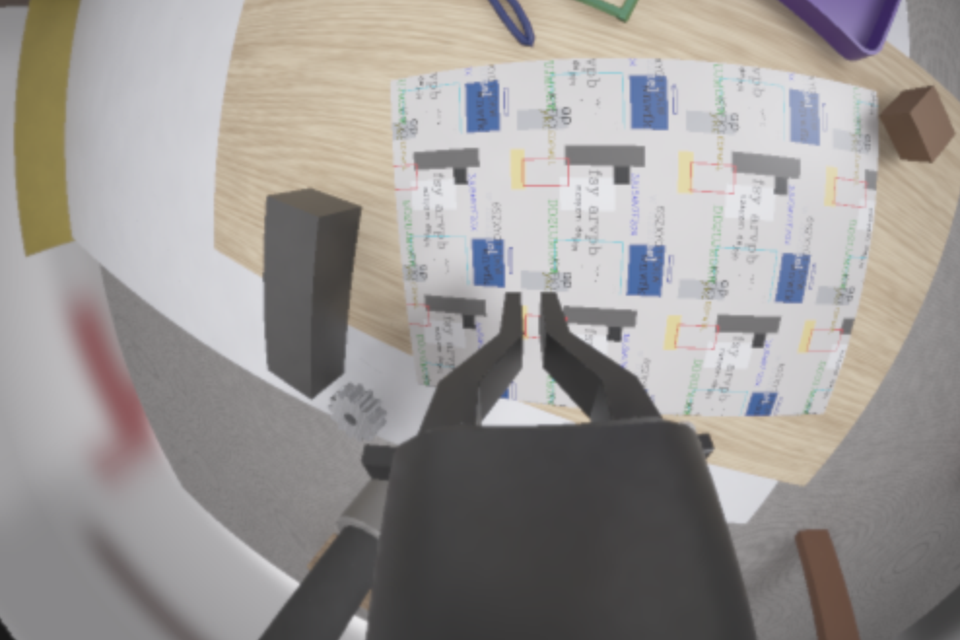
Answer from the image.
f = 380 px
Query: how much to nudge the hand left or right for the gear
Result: left by 12.0 cm
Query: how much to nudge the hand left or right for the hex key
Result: right by 4.2 cm
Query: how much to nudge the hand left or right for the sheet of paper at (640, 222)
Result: right by 6.4 cm
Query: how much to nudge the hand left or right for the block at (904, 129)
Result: right by 20.8 cm
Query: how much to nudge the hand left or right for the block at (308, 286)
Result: left by 13.1 cm
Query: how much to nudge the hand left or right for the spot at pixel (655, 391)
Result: right by 8.6 cm
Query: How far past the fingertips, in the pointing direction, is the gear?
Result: about 6.2 cm
